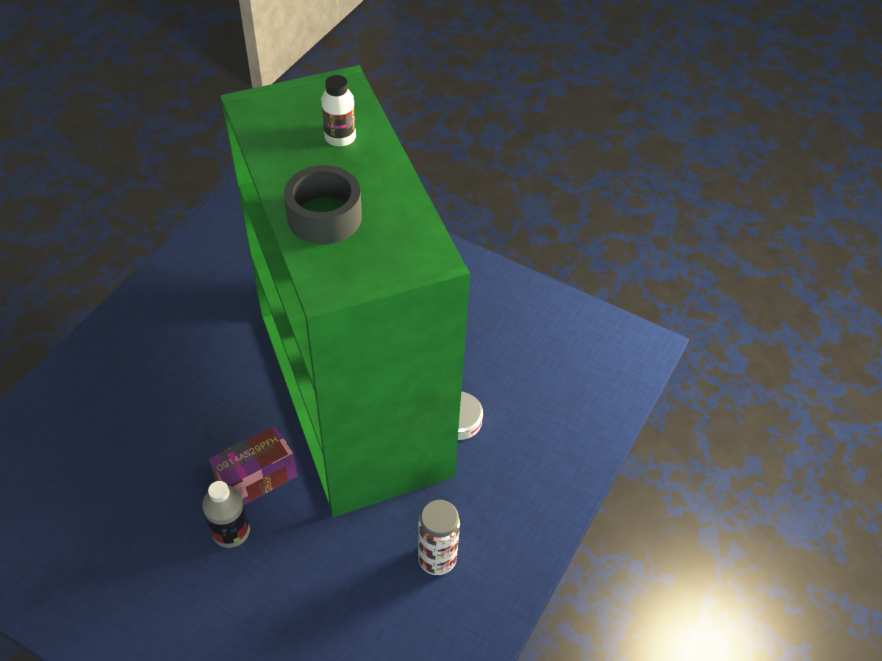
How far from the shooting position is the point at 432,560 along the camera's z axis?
1.553 m

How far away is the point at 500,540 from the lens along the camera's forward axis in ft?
5.384

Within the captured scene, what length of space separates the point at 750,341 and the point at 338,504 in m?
1.530

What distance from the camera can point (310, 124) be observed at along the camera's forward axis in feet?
4.793

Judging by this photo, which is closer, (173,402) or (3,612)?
(3,612)

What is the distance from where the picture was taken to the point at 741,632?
224.2 cm

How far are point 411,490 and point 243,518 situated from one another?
283 millimetres

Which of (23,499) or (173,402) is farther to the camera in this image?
(173,402)

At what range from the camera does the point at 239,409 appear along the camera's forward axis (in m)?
1.784

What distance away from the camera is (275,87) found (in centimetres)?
150.9

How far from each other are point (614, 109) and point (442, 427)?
2.057 meters

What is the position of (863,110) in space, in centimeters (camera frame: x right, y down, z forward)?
(141.9, -74.0, 336.3)

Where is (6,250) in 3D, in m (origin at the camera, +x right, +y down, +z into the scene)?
(-1.249, -0.230, 2.880)

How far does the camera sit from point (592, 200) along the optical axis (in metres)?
3.069

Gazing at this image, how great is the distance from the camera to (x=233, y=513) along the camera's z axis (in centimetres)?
154.9

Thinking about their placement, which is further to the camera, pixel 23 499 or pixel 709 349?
pixel 709 349

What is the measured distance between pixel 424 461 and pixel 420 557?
6.04 inches

